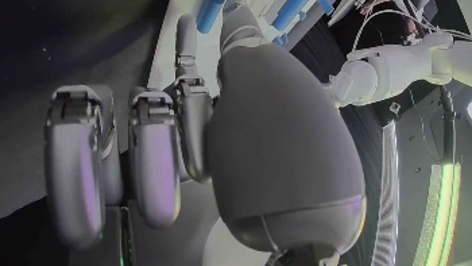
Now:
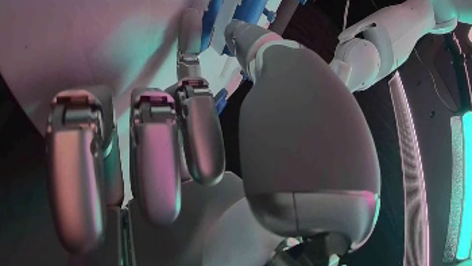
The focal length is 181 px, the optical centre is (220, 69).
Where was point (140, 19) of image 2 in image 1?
out of view
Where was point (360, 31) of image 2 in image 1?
[366, 56]
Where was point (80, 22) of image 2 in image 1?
out of view
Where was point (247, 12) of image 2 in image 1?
[297, 0]
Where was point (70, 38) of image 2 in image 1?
out of view
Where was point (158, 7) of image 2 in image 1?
out of view
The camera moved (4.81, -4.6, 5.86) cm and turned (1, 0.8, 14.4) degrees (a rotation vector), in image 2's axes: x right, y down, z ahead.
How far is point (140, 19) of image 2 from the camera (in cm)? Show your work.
Same point in image 1: out of view, so can't triangulate
Depth: about 9.2 cm
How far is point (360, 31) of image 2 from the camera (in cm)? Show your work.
Same point in image 1: (366, 56)
Lens distortion: too large to triangulate
Depth: about 31.0 cm
